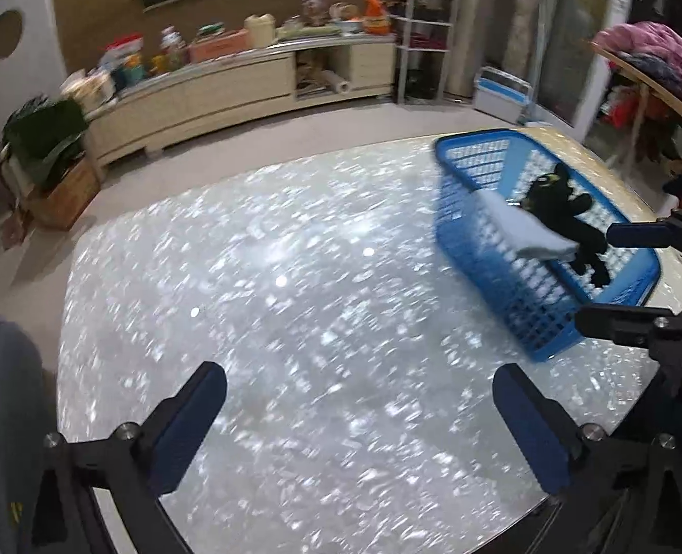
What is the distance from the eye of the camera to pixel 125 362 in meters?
0.294

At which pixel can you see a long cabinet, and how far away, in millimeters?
[229, 91], 1274 millimeters

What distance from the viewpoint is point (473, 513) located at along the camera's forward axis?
0.682 feet

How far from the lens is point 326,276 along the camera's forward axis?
0.367m

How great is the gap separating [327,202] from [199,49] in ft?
4.091

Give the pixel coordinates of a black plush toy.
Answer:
(566, 210)

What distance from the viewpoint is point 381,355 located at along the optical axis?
30.9 centimetres

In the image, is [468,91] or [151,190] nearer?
[151,190]

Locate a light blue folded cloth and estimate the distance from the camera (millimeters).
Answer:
(522, 230), 213 millimeters

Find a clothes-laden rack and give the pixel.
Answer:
(651, 71)

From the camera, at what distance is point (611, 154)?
140.8 centimetres

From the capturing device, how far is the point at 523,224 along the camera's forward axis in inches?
8.71

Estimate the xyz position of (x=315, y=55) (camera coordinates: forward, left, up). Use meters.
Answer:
(1.496, 0.164, 1.279)

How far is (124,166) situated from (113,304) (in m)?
1.446

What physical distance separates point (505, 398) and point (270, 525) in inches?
9.50

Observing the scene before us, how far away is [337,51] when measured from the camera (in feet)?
4.779

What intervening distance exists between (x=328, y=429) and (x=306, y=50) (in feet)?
6.082

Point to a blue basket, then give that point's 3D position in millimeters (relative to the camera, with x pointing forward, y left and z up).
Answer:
(486, 235), at (285, -143, 40)

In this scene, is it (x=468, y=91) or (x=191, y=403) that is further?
(x=468, y=91)

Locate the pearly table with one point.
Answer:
(275, 297)

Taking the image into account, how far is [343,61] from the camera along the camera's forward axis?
4.809ft

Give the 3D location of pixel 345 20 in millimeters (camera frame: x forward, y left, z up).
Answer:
(1292, -3, 1384)

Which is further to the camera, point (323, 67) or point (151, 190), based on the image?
point (323, 67)
